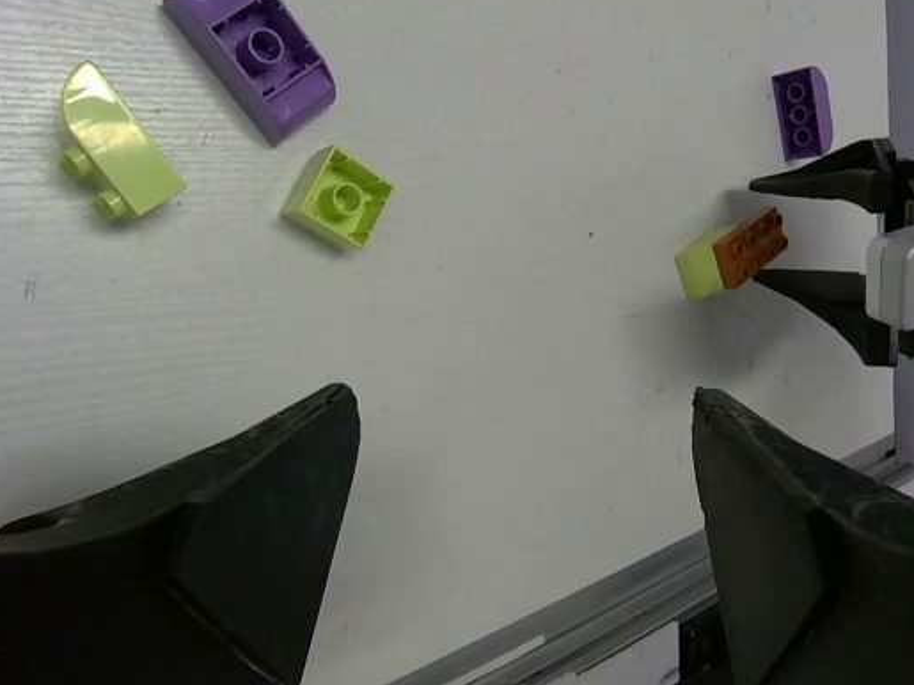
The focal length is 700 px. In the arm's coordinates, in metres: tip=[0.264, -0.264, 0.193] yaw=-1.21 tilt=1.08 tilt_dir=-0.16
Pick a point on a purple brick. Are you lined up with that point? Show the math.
Purple brick: at (231, 15)
Where the gripper would land, going straight down: (241, 362)
Offset right in the image: about -0.012 m
Offset up in the image: about 0.130 m
Image right, in the arm's axes = (cos(yaw), sin(yaw)) = (cos(-1.21), sin(-1.21)) = (0.353, -0.936)
Image up, in the arm's axes = (-sin(yaw), cos(yaw)) = (0.936, 0.353)
Move = offset right * image right + offset up * image up = -0.012 * (0.353, -0.936) + 0.130 * (0.936, 0.353) = (0.117, 0.057) m
Target = tip + move = (0.264, -0.264) + (0.117, 0.057) = (0.381, -0.207) m
Distance to move = sqrt(0.117^2 + 0.057^2) = 0.130 m
Lined up (within 0.02 m)? 0.130 >= 0.02, so no
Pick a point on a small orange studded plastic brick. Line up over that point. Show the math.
Small orange studded plastic brick: at (744, 251)
Where the gripper would land, going straight down: (241, 362)
Offset right in the image: about 0.295 m
Offset up in the image: about 0.060 m
Image right, in the arm's axes = (cos(yaw), sin(yaw)) = (cos(-1.21), sin(-1.21)) = (0.353, -0.936)
Image up, in the arm's axes = (-sin(yaw), cos(yaw)) = (0.936, 0.353)
Move = offset right * image right + offset up * image up = 0.295 * (0.353, -0.936) + 0.060 * (0.936, 0.353) = (0.160, -0.255) m
Target = tip + move = (0.264, -0.264) + (0.160, -0.255) = (0.424, -0.519) m
Distance to move = sqrt(0.160^2 + (-0.255)^2) = 0.301 m
Lined up before the move (within 0.02 m)? 0.301 >= 0.02, so no
